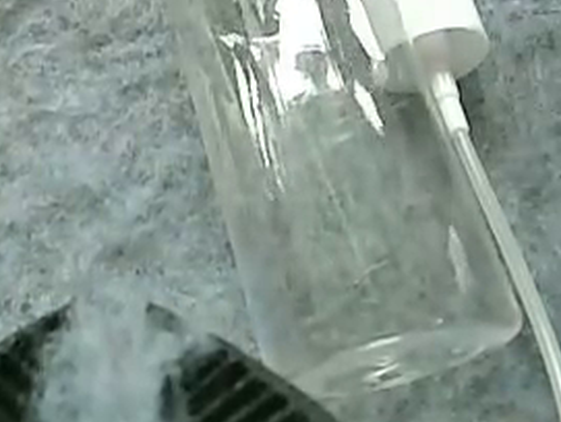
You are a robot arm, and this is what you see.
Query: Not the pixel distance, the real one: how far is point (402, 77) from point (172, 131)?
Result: 4.7 cm
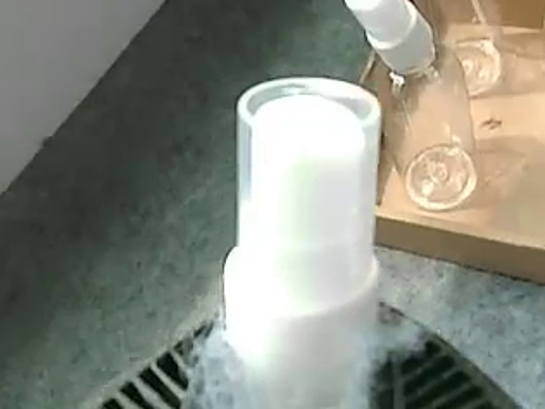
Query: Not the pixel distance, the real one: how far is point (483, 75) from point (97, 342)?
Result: 26.5 cm
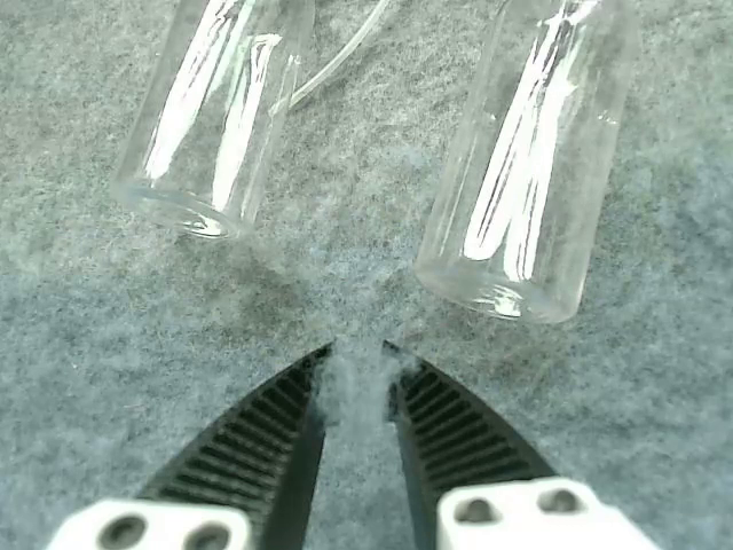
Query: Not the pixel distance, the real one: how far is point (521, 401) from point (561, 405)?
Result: 1.1 cm
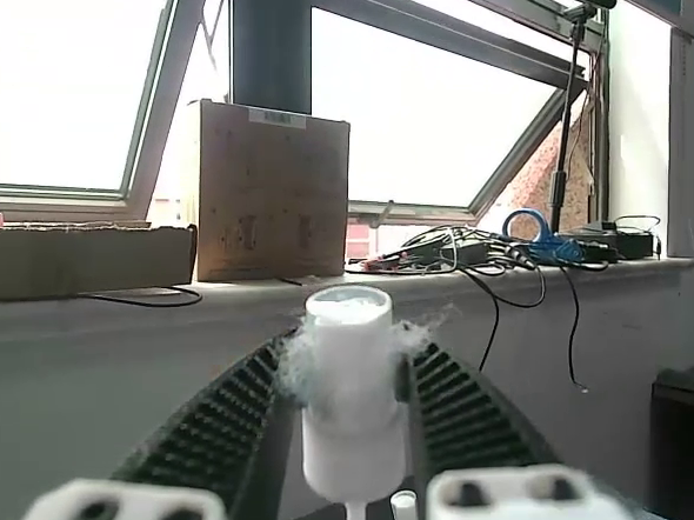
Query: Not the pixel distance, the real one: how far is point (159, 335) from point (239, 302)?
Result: 8.0 cm
